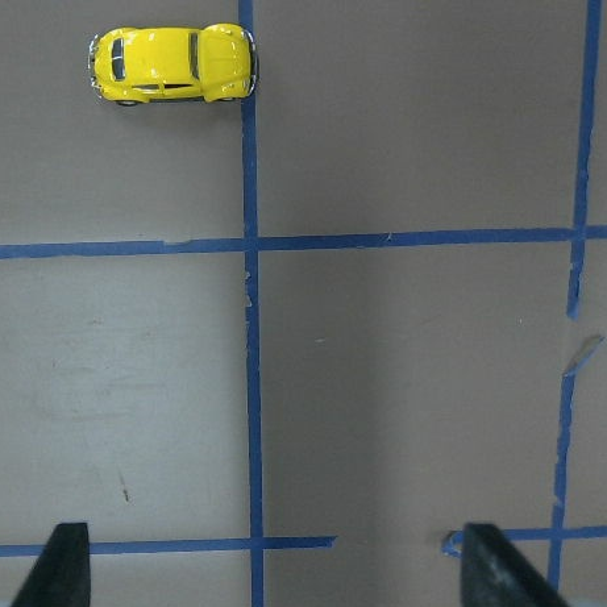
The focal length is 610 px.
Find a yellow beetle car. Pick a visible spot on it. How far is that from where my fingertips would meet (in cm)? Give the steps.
Where the fingertips would meet: pixel (270, 536), depth ≈ 16.0 cm
Yellow beetle car: pixel (169, 62), depth ≈ 39.9 cm
Forward = object depth − fingertip depth = 39.9 − 16.0 = 23.9 cm
Right of the fingertips ≈ -4.9 cm
Down from the fingertips ≈ -22.4 cm
Total distance = √(forward² + right² + down²) = √(23.9² + (-4.9)² + (-22.4)²) = 33.1 cm
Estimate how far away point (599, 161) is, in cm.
44.3
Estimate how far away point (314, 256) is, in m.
0.455
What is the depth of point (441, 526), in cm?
49.3
